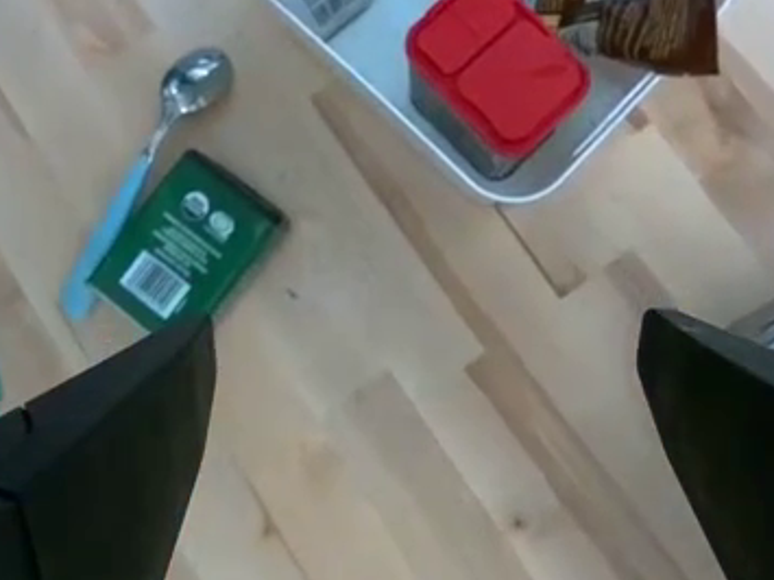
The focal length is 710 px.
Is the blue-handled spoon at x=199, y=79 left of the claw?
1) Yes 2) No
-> 1) Yes
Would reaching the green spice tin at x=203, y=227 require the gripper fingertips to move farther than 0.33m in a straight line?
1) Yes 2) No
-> 2) No
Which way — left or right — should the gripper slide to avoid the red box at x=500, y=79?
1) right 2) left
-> 2) left
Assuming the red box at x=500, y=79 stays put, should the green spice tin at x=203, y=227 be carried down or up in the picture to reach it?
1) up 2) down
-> 1) up
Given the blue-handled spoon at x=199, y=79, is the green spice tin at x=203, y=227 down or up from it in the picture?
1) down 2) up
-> 1) down
